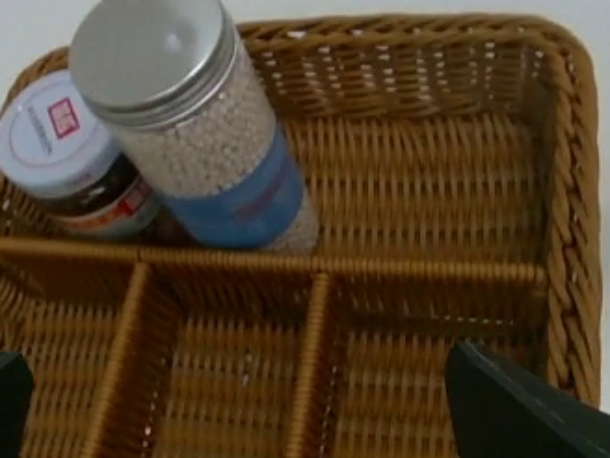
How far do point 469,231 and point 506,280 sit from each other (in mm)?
69

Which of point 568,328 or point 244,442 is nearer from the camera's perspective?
point 568,328

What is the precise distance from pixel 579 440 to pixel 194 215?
0.223 metres

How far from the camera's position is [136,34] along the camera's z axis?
0.249 m

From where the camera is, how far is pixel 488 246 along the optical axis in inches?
13.48

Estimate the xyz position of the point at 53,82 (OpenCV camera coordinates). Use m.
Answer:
(-0.114, -0.066, 0.327)

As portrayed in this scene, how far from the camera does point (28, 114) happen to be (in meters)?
0.321

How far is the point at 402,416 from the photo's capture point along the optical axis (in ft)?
1.038

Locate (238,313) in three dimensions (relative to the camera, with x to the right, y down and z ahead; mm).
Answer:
(-32, 41, 353)

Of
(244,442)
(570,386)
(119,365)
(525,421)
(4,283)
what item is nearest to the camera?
(525,421)

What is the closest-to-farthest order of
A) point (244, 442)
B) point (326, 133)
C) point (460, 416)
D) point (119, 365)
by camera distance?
point (460, 416) < point (119, 365) < point (244, 442) < point (326, 133)

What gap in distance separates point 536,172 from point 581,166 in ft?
0.201

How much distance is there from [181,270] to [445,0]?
22.8 cm

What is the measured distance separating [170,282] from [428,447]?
13.7 centimetres

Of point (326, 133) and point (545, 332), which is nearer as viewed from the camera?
point (545, 332)

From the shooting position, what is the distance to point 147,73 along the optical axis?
0.784 ft

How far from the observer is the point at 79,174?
30.1 centimetres

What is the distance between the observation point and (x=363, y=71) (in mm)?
370

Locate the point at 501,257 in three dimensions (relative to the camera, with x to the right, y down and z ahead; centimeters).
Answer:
(8.9, 1.3, 33.8)

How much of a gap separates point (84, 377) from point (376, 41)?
0.217m

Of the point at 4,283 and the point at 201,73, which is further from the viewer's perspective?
the point at 4,283

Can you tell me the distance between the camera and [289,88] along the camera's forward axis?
15.23 inches

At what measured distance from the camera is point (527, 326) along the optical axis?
307 mm
